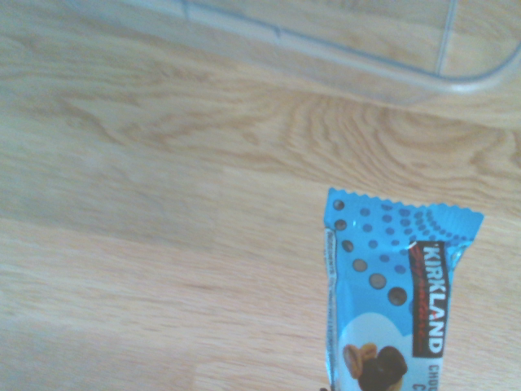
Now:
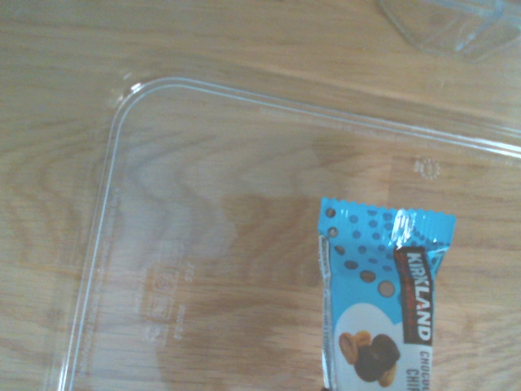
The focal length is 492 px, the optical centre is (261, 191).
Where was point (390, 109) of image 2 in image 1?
out of view
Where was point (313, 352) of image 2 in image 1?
out of view
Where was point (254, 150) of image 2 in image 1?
out of view
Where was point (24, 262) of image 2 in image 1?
out of view
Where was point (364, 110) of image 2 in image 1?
out of view
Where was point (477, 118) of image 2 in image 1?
out of view
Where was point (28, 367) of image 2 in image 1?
out of view
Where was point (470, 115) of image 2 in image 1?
out of view
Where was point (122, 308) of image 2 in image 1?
out of view
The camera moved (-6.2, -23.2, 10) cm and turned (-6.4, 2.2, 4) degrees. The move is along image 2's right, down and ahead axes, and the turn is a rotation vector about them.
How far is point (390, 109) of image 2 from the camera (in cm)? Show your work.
Same point in image 1: out of view, so can't triangulate
Depth by eye ≈ 18.4 cm
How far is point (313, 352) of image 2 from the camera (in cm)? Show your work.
Same point in image 1: out of view, so can't triangulate
Depth by eye ≈ 18.2 cm
